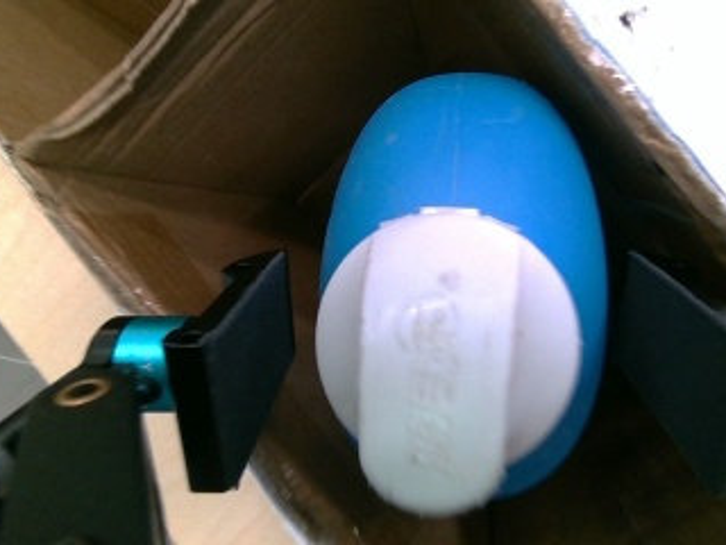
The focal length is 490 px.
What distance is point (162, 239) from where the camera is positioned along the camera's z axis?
0.411 feet

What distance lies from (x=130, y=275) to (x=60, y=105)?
60 mm

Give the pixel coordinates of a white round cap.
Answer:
[445,350]

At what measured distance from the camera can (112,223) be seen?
0.11 m

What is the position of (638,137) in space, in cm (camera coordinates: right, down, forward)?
(4.7, -2.3, 7.9)

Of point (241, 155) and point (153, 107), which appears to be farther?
point (241, 155)

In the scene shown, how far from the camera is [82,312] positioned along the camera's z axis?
1.080ft

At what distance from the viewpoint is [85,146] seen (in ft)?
0.36

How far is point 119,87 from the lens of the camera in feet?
0.33

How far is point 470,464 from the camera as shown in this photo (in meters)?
0.08

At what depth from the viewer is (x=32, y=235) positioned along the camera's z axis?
13.17 inches

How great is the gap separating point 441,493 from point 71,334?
1.055ft

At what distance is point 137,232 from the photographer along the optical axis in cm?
11.8

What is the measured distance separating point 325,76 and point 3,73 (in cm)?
8.1

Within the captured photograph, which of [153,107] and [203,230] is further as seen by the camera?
[203,230]

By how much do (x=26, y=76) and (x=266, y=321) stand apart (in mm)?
96

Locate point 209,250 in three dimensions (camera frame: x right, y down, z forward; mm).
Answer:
(-42, -6, 140)

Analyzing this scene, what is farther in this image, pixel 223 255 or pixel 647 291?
pixel 223 255
